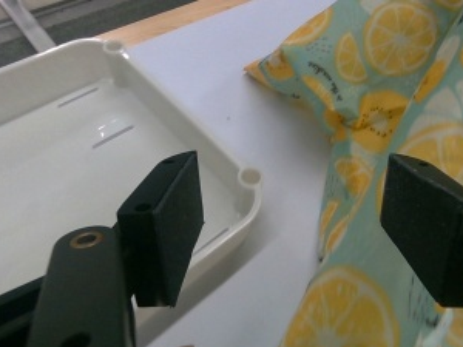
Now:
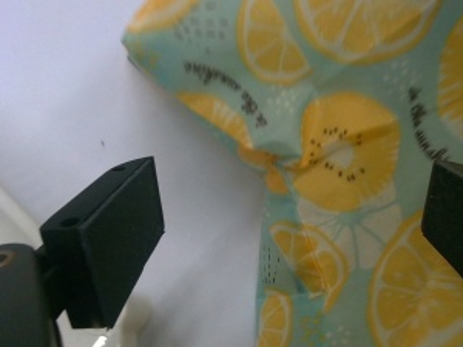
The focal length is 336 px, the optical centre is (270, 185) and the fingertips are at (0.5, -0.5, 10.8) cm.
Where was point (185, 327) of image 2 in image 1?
[276, 218]
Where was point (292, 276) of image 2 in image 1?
[343, 189]
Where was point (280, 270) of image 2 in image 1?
[337, 187]
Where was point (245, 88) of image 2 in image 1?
[333, 80]
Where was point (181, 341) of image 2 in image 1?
[273, 225]
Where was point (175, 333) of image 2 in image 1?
[270, 219]
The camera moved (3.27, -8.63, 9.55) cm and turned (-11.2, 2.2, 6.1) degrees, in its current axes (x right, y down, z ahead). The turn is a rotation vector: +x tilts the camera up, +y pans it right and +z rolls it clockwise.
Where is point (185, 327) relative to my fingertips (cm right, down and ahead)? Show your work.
Same point in image 1: (276, 218)
Lens distortion: small
Without the rotation = (276, 218) rotated by (11.2, -2.2, -6.1) degrees = (263, 152)
Parallax in y = 152 - 327 = -175 px
Pixels from centre = 152 - 185 = -33 px
Depth = (focal length × move down - pixels from centre × move ahead) / parallax = (336 × (-8.63) - (-33) × 9.55) / (-175) = (-2899.68 - (-315.15)) / (-175) = -2584.53 / (-175) = 14.8 cm
Right of the camera = (x - centre x) × depth / focal length = (185 - 270) × 14.8 / 336 = -3.7 cm
Down from the camera = (y - centre y) × depth / focal length = (327 - 185) × 14.8 / 336 = 6.3 cm
From the fingertips = (right, down, depth) - fingertips = (-3.7, 6.3, 14.8) - (0.5, -0.5, 10.8) = (-4.2, 6.8, 4.0) cm
If I closed now, would that point be between the fingertips? no
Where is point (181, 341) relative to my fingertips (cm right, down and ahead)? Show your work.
Same point in image 1: (273, 225)
Lens distortion: small
Without the rotation = (273, 225) rotated by (11.2, -2.2, -6.1) degrees = (261, 159)
Parallax in y = 159 - 341 = -182 px
Pixels from centre = 159 - 185 = -26 px
Depth = (focal length × move down - pixels from centre × move ahead) / parallax = (336 × (-8.63) - (-26) × 9.55) / (-182) = (-2899.68 - (-248.3)) / (-182) = -2651.38 / (-182) = 14.6 cm
Right of the camera = (x - centre x) × depth / focal length = (181 - 270) × 14.6 / 336 = -3.9 cm
Down from the camera = (y - centre y) × depth / focal length = (341 - 185) × 14.6 / 336 = 6.8 cm
From the fingertips = (right, down, depth) - fingertips = (-3.9, 6.8, 14.6) - (0.5, -0.5, 10.8) = (-4.4, 7.3, 3.8) cm
If I closed now, would that point be between the fingertips? no
